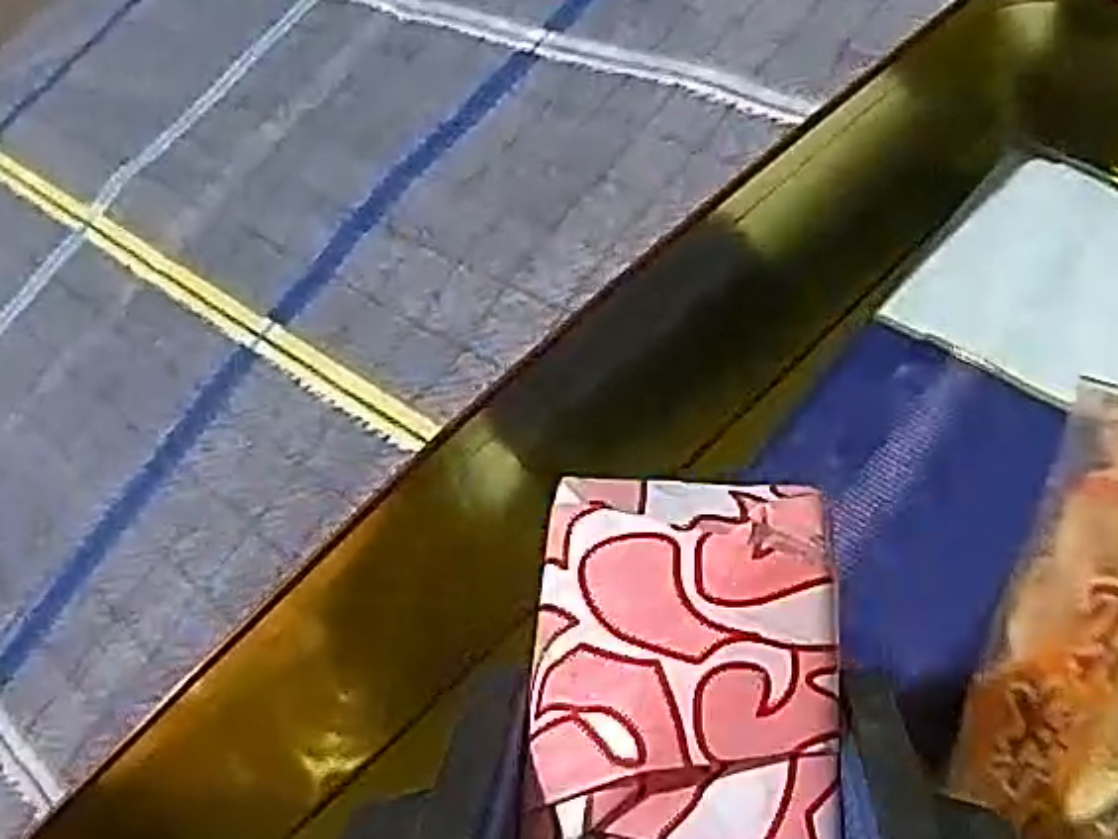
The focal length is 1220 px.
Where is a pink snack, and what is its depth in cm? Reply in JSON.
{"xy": [681, 790], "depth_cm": 10.5}
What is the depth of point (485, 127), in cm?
30.1
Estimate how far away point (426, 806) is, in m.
0.095
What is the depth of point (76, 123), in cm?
37.6
